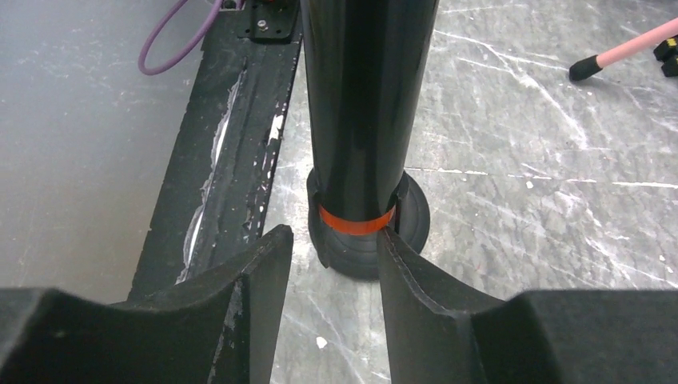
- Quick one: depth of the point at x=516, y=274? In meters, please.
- Approx. 0.306 meters
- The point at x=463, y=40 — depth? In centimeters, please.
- Approx. 40.3 centimeters
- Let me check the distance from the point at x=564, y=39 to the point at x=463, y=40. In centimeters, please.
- Approx. 11.1 centimeters
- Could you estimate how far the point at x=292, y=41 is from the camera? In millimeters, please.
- Approx. 427 millimeters
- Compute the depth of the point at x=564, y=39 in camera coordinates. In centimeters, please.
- Approx. 39.0 centimeters
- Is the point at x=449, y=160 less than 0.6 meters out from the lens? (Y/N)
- Y
